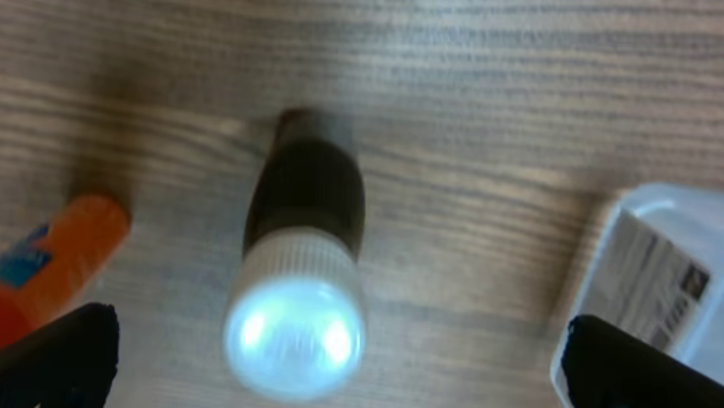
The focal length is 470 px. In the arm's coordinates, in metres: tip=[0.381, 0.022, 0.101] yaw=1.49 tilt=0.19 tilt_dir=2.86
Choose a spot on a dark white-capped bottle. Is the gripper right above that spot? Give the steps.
Dark white-capped bottle: pixel (298, 314)
Where the gripper would land: (335, 332)
Offset right in the image: about -0.008 m
Offset up in the image: about 0.007 m
Image right, in the arm's axes = (cos(yaw), sin(yaw)) = (cos(1.49), sin(1.49)) = (0.081, 0.997)
Image up, in the arm's axes = (-sin(yaw), cos(yaw)) = (-0.997, 0.081)
Move = offset right * image right + offset up * image up = -0.008 * (0.081, 0.997) + 0.007 * (-0.997, 0.081) = (-0.008, -0.007) m
New position = tip + move = (0.381, 0.022) + (-0.008, -0.007) = (0.373, 0.015) m
Length of the move = sqrt((-0.008)^2 + (-0.007)^2) = 0.011 m
Lined up (within 0.02 m)? 0.011 < 0.02, so yes
